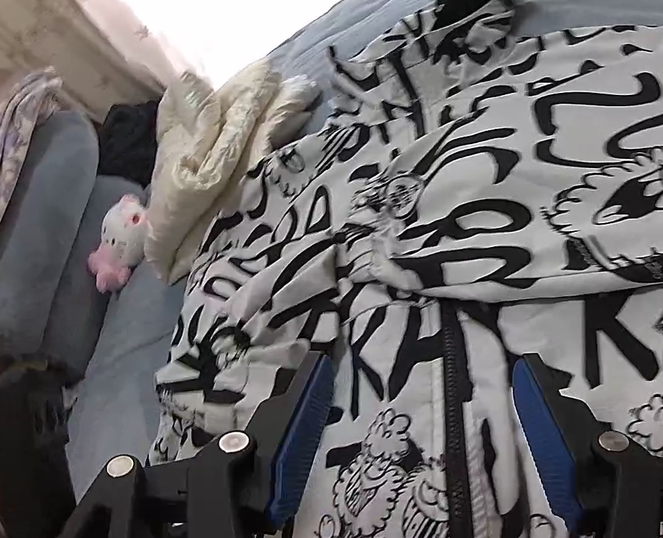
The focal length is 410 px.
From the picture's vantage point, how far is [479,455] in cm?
22.7

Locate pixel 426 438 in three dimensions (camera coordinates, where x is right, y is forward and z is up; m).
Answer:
(0.061, 0.260, -0.117)

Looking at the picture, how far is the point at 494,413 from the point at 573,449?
0.196m

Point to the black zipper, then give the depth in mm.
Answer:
(458, 419), 255 mm

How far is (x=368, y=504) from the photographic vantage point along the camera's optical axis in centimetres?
25.6

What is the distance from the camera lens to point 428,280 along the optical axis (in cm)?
33.6

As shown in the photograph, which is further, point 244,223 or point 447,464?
point 244,223

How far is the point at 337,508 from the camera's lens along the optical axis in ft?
0.900

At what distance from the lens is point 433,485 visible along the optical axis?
232mm

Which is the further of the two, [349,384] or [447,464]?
[349,384]

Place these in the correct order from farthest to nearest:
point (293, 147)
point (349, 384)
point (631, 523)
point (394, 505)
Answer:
point (293, 147)
point (349, 384)
point (394, 505)
point (631, 523)

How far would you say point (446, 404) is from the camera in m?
0.268

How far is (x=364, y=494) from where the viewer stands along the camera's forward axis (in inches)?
10.38

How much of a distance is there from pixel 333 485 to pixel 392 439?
0.208 feet

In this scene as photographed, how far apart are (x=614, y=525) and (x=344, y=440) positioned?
0.291 metres

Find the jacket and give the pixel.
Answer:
(638, 218)

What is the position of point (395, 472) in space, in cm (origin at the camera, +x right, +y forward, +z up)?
(3.9, 25.9, -14.2)

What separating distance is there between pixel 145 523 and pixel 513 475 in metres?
0.216

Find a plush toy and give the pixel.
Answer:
(119,232)

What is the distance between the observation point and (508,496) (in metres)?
0.198

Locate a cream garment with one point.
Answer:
[205, 153]
